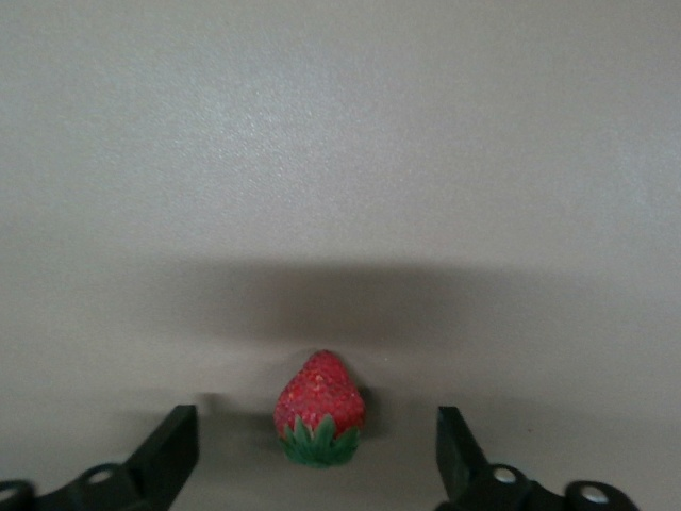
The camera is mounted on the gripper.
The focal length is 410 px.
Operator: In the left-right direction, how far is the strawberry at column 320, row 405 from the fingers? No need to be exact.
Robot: right: 3 mm
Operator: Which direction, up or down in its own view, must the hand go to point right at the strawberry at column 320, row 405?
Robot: up
